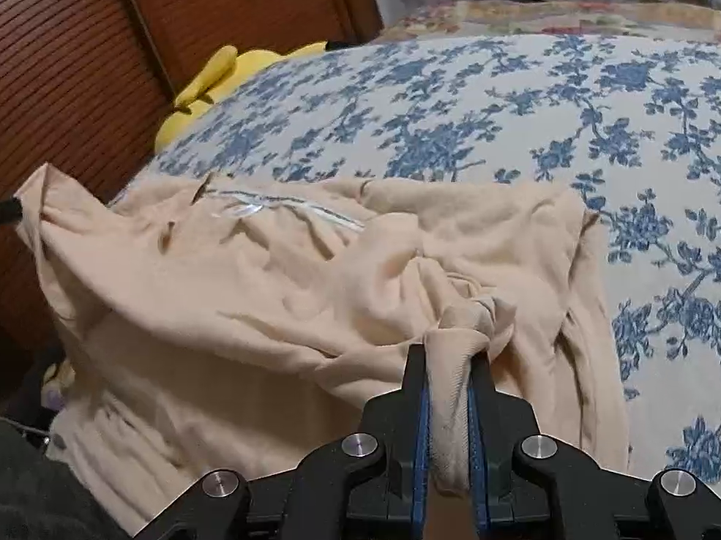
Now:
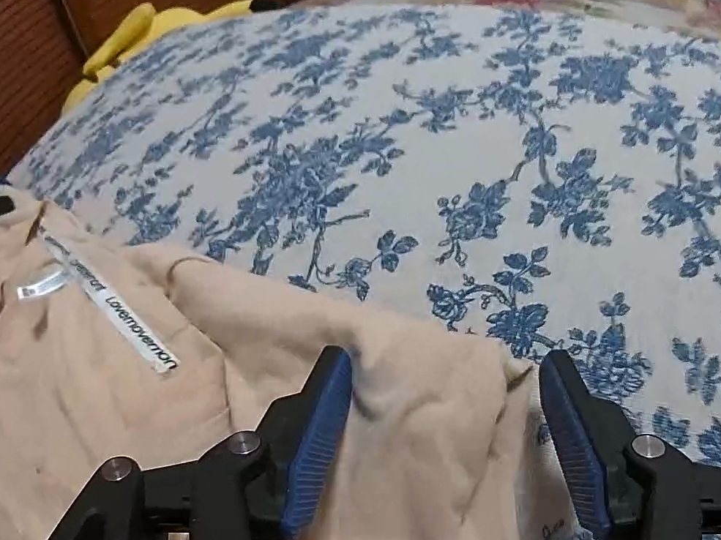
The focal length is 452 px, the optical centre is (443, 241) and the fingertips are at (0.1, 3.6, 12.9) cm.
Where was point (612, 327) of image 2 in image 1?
[646, 205]
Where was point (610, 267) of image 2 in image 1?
[642, 177]
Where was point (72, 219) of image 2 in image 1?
[242, 184]
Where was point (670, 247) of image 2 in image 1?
[680, 165]
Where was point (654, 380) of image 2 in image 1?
[676, 228]
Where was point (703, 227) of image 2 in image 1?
[702, 153]
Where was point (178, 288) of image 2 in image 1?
[368, 196]
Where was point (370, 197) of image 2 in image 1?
[484, 153]
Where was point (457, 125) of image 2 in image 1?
[535, 110]
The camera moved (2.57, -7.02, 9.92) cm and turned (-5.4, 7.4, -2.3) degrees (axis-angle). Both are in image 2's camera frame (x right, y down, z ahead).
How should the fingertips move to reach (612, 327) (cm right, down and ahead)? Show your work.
In image 1: (646, 205)
Lens distortion: significant, but it mostly cancels in the depth
With the camera's turn undone = (646, 205) rotated by (5.4, -7.4, 2.3) degrees = (583, 171)
Shift in y = 171 - 327 = -156 px
Pixels from centre = 171 - 241 = -70 px
Depth = (focal length * move down - pixels from centre * move ahead) / shift = (452 * (-7.02) - (-70) * 9.92) / (-156) = (-3173.04 - (-694.4)) / (-156) = -2478.64 / (-156) = 15.9 cm
Right of the camera: about 6.3 cm
Down from the camera: about 3.2 cm
From the fingertips = (right, down, depth) - fingertips = (6.3, 3.2, 15.9) - (0.1, 3.6, 12.9) = (6.2, -0.4, 3.0) cm
Between the fingers? no
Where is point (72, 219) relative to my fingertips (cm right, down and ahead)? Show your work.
In image 1: (242, 184)
Lens distortion: significant, but it mostly cancels in the depth
With the camera's turn undone = (242, 184) rotated by (5.4, -7.4, 2.3) degrees = (166, 124)
Shift in y = 124 - 219 = -95 px
Pixels from centre = 124 - 241 = -117 px
Depth = (focal length * move down - pixels from centre * move ahead) / shift = (452 * (-7.02) - (-117) * 9.92) / (-95) = (-3173.04 - (-1160.64)) / (-95) = -2012.4 / (-95) = 21.2 cm
Right of the camera: about -23.3 cm
Down from the camera: about -1.4 cm
From the fingertips = (right, down, depth) - fingertips = (-23.3, -1.4, 21.2) - (0.1, 3.6, 12.9) = (-23.4, -5.0, 8.3) cm
Between the fingers? no
